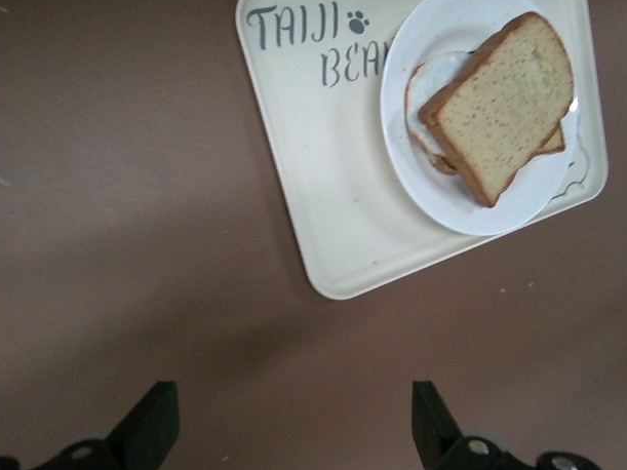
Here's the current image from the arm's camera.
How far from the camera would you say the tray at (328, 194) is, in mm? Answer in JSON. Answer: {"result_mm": 349}
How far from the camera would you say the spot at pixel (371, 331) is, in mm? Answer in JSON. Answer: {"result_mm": 374}
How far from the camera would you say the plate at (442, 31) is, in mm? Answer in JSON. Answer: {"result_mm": 343}
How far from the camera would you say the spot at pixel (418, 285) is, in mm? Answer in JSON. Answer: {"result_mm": 389}
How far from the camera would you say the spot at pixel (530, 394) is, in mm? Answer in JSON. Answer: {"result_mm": 450}
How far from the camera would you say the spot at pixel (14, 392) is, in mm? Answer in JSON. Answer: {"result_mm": 280}
